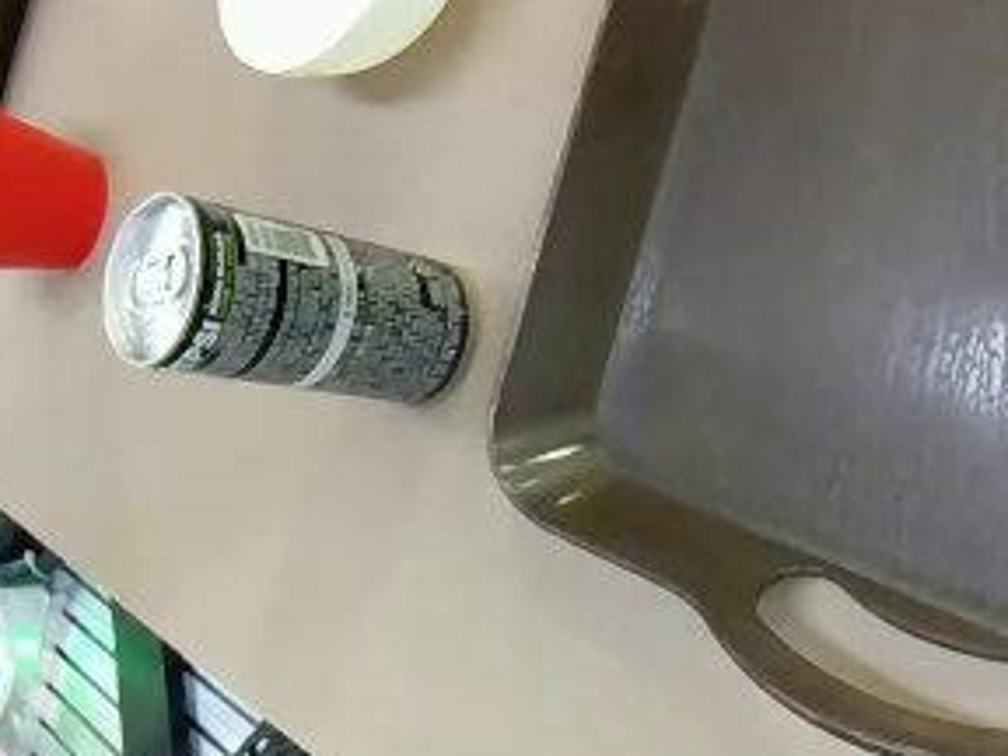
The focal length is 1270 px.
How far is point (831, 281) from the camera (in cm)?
33.0
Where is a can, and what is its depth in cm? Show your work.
Position in the image: (222, 292)
Endpoints: (273, 384), (299, 225)
Apparent span = sqrt((299 - 273)**2 + (384 - 225)**2) = 161 px
Real span ~ 4.9 cm
Depth = focal length * real span / apparent span = 1270 * 4.9 / 161 = 38.7 cm
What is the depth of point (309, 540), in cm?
47.9
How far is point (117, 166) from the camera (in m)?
0.61
